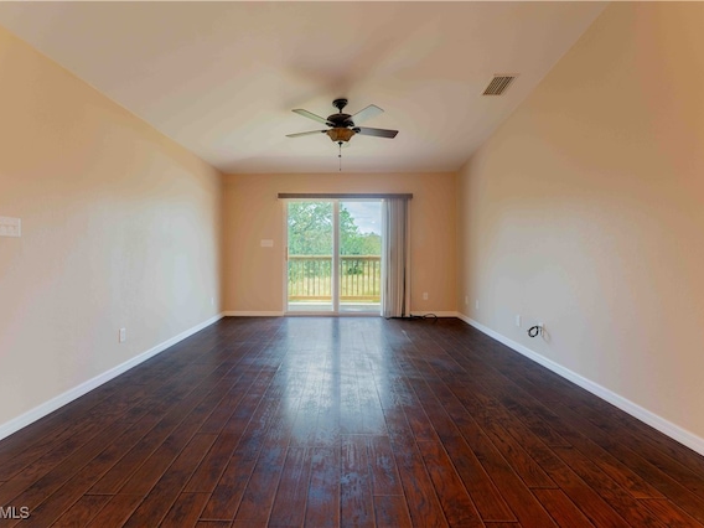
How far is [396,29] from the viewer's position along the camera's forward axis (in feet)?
7.49

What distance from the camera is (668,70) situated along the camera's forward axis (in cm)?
192

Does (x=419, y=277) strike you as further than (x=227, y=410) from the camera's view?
Yes

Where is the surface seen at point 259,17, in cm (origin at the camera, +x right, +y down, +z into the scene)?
(-60, -159, 212)

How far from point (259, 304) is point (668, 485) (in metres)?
5.04

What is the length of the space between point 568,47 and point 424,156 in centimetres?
229

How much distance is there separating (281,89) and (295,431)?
2734mm

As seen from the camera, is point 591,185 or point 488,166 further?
point 488,166

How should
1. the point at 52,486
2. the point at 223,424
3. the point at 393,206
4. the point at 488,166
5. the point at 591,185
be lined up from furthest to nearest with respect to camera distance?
the point at 393,206, the point at 488,166, the point at 591,185, the point at 223,424, the point at 52,486

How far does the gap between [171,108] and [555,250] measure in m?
3.73

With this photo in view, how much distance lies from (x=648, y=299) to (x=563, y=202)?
107cm

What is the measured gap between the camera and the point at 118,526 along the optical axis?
48.2 inches

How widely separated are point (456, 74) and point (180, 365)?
361 centimetres

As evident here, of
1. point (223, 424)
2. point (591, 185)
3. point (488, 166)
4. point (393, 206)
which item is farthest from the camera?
point (393, 206)

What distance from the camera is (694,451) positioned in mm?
1779

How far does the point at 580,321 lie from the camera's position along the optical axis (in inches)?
104

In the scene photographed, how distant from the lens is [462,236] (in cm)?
529

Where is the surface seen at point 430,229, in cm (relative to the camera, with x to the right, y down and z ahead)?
(131, -57, 557)

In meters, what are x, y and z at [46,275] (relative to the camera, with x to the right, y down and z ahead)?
(-2.02, 0.08, 2.11)

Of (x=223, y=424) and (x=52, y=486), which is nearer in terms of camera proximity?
(x=52, y=486)

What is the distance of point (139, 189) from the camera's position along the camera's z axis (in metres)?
3.11

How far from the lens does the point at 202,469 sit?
157cm

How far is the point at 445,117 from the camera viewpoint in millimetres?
3592
